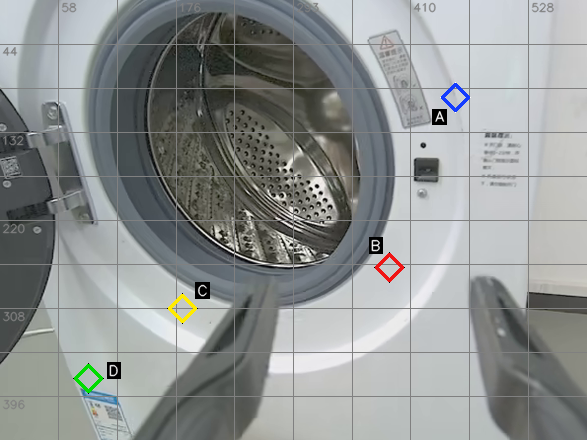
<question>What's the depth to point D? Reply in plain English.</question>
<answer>0.731 m.</answer>
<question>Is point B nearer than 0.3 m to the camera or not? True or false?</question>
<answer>False.</answer>
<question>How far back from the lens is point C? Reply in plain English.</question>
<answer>0.628 m or so.</answer>
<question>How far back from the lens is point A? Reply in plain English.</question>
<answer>Maybe 0.392 m.</answer>
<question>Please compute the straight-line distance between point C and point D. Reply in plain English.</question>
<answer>~0.221 m</answer>
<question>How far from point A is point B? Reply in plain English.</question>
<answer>Looks like 0.183 m.</answer>
